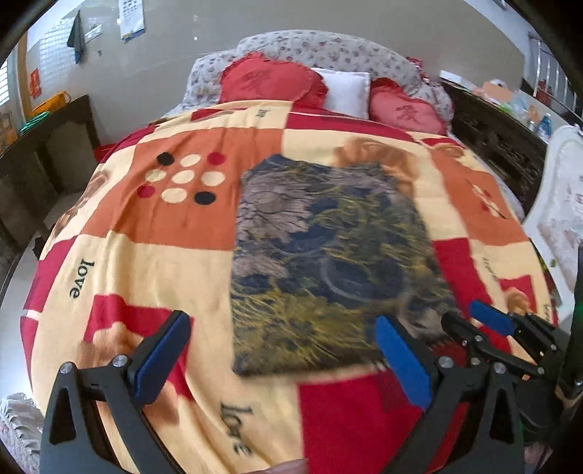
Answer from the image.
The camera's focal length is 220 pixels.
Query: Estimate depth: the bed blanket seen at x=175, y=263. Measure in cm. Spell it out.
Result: Twenty-three centimetres.
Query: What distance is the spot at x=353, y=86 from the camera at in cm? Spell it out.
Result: Sixty-nine centimetres.
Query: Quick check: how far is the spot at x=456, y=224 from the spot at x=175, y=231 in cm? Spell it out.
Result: Forty-two centimetres.
